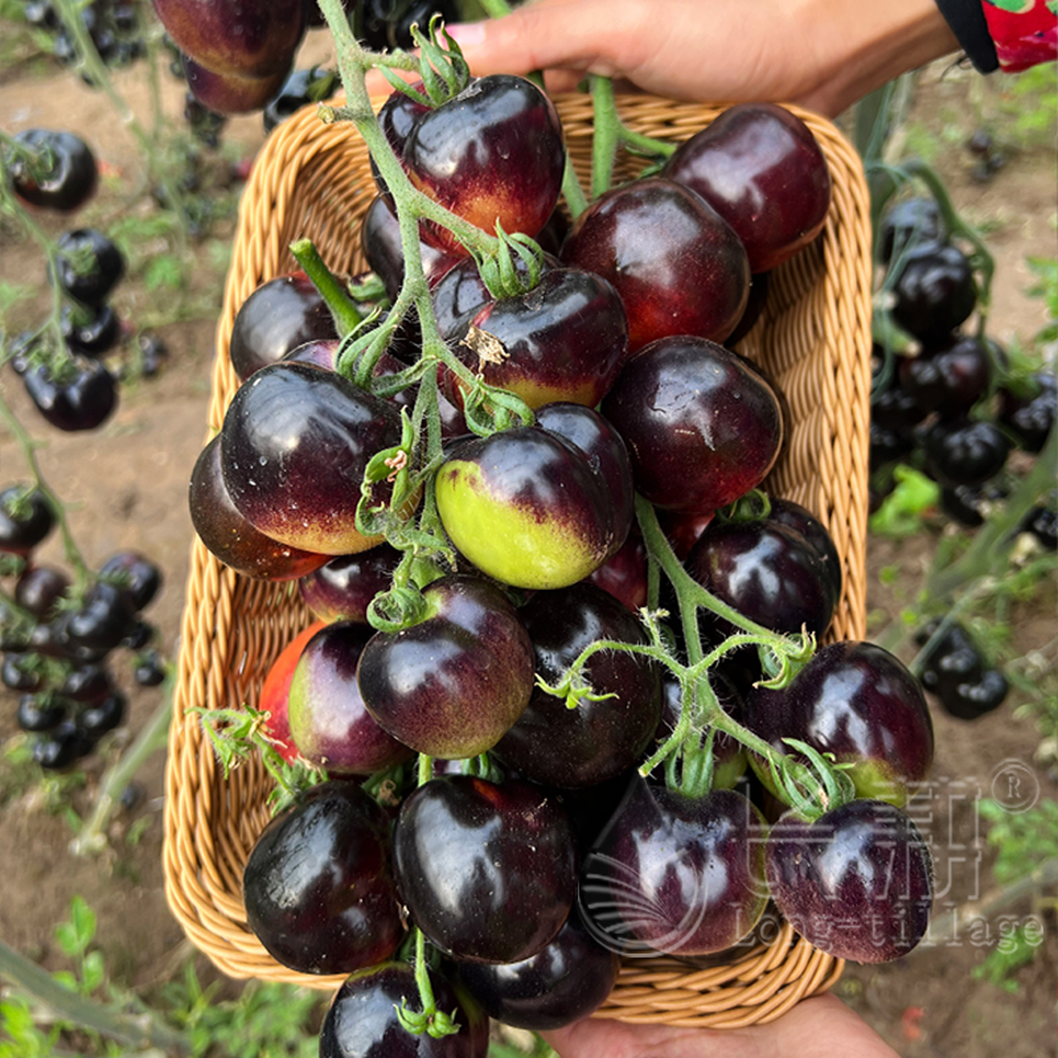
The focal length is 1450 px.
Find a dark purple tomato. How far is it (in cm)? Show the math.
Position in the image: (593, 721)
Edge pixels: (574, 787), (593, 586)
Apparent size = sqrt((593 - 574)^2 + (787 - 586)^2) = 202 px
Actual size: about 5.7 cm
Distance from the camera = focal length * actual size / apparent size = 1450 * 5.7 / 202 = 40.9 cm
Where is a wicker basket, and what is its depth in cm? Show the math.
Position in the image: (270, 618)
Edge pixels: (230, 975), (792, 109)
Apparent size = sqrt((792 - 230)^2 + (975 - 109)^2) = 1032 px
Actual size: about 36.8 cm
Distance from the camera = focal length * actual size / apparent size = 1450 * 36.8 / 1032 = 51.7 cm
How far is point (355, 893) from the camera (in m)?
0.426
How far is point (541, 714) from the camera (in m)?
0.408
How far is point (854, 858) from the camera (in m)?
0.394
